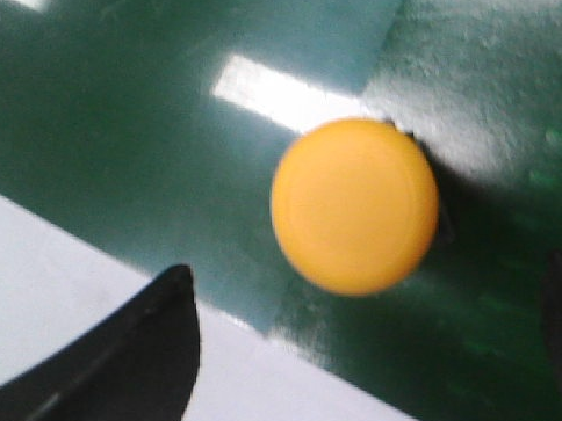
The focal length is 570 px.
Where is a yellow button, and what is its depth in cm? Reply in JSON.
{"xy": [355, 197], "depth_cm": 12.7}
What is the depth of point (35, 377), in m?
0.075
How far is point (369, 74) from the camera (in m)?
0.204
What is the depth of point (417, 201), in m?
0.126
